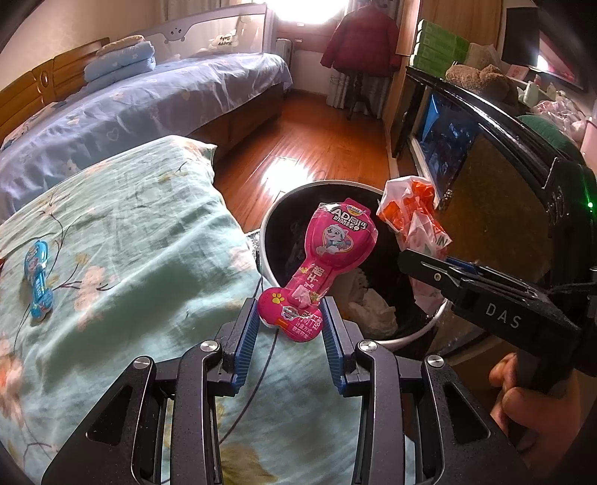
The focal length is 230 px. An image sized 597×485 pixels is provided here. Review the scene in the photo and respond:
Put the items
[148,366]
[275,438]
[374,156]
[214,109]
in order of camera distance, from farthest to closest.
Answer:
[374,156], [214,109], [275,438], [148,366]

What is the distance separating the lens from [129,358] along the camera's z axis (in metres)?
0.111

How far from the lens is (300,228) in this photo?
27.6cm

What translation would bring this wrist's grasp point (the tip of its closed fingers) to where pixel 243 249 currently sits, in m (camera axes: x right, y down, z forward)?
(-0.033, -0.032, 0.046)

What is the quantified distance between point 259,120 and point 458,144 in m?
1.156

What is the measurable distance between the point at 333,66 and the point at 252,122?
1.150 m

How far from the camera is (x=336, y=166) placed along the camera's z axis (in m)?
1.195

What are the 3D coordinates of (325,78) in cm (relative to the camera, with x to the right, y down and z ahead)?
(39.8, -172.3, 190.8)

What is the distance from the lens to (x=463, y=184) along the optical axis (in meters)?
0.368

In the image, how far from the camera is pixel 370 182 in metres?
1.132

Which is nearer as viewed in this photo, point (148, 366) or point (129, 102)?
point (148, 366)

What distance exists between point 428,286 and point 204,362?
6.00 inches

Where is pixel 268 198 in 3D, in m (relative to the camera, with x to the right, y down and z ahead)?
(-0.082, -0.199, 0.963)

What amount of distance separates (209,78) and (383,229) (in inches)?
33.63

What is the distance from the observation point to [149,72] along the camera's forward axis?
3.292 ft

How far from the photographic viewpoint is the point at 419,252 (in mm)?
153

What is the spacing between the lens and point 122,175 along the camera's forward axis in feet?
0.755

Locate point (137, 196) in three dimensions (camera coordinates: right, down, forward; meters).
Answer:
(-0.161, -0.052, 0.206)

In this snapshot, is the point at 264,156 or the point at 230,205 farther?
the point at 264,156

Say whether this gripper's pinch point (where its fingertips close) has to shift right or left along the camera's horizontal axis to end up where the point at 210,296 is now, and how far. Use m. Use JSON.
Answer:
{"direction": "left", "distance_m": 0.051}

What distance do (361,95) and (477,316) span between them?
2377 millimetres

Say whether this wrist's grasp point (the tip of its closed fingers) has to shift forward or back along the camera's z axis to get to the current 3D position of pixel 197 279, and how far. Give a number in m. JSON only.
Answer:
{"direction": "forward", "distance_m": 0.020}

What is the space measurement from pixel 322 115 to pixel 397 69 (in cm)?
78.6

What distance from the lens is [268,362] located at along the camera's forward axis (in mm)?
119

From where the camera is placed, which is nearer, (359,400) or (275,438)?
(275,438)

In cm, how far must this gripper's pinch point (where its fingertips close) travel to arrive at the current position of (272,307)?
1.8

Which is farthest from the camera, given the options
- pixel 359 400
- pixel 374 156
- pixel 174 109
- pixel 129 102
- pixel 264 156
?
pixel 374 156
